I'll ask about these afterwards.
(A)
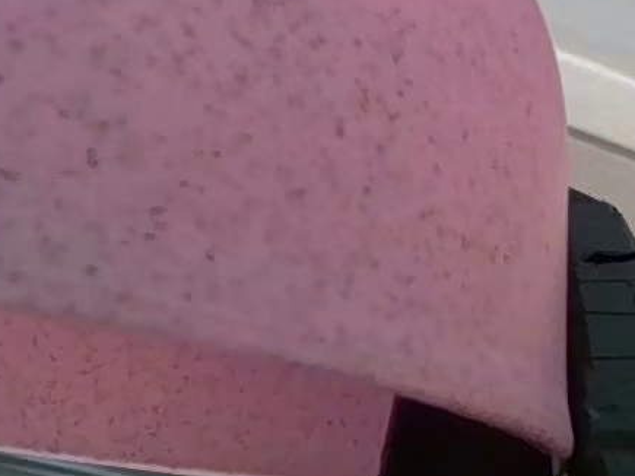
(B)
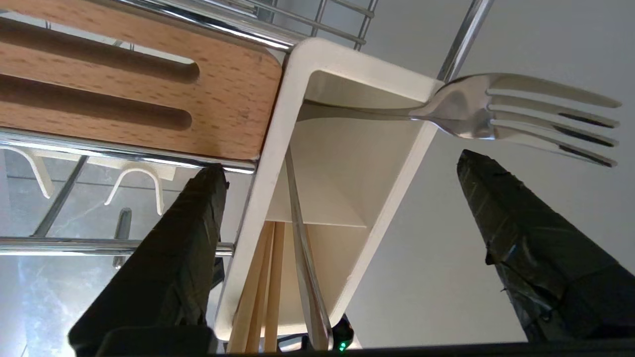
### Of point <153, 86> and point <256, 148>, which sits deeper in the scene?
point <256, 148>

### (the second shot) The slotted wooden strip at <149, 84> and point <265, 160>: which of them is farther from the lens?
point <265, 160>

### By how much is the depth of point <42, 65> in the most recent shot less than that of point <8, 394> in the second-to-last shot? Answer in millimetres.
80 millimeters

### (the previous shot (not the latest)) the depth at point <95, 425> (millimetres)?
176 millimeters

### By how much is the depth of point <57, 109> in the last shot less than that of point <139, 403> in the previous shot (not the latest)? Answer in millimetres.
73 millimeters

